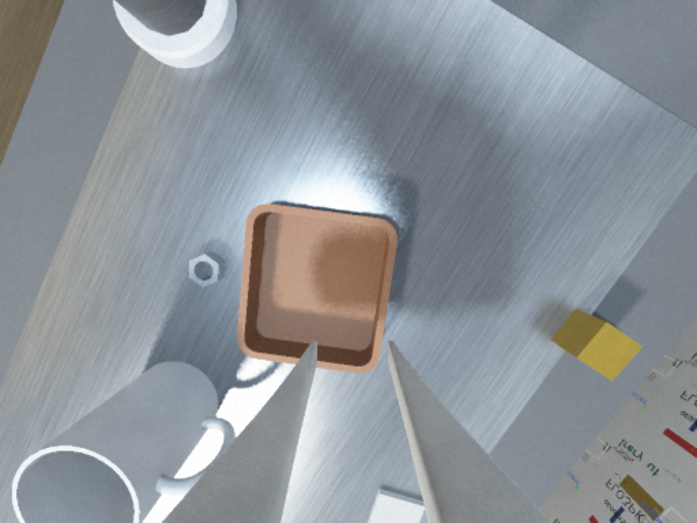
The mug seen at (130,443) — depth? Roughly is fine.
21 centimeters
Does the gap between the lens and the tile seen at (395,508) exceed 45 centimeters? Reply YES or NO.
NO
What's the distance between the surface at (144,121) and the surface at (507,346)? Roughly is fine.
38 centimeters
